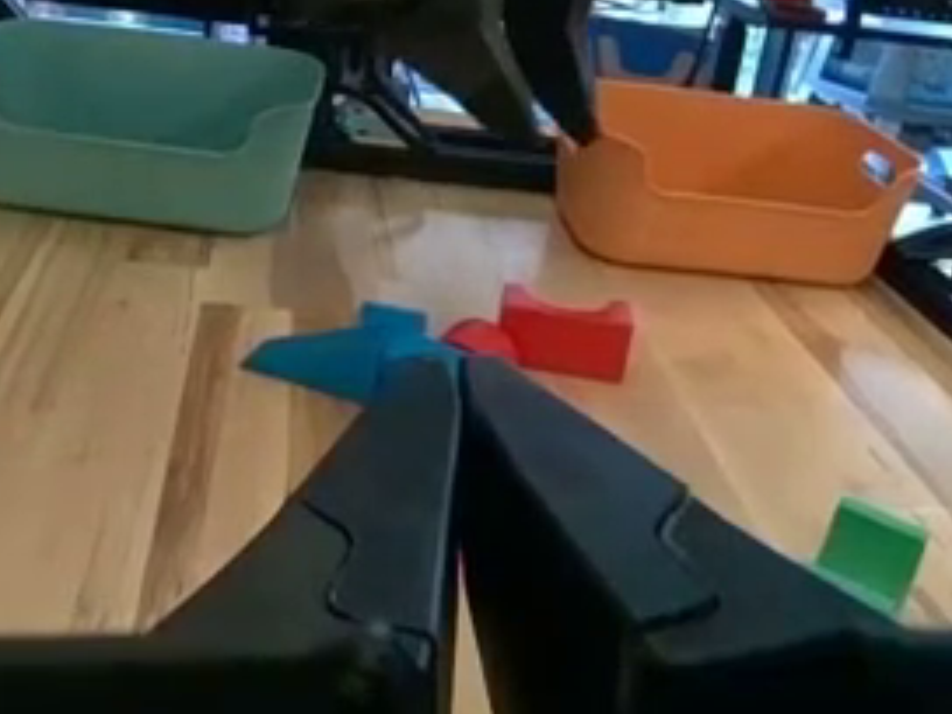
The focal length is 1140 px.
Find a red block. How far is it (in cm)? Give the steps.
Location: (572, 341)
Opposite edges: (501, 323), (629, 344)
Apparent size = √((629 - 501)² + (344 - 323)²) = 130 px
Actual size ≈ 5.8 cm
Distance from the camera = focal length · actual size / apparent size = 1140 · 5.8 / 130 = 50.9 cm
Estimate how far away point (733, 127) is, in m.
0.75
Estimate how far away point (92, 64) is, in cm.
70.8
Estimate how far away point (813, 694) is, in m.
0.04
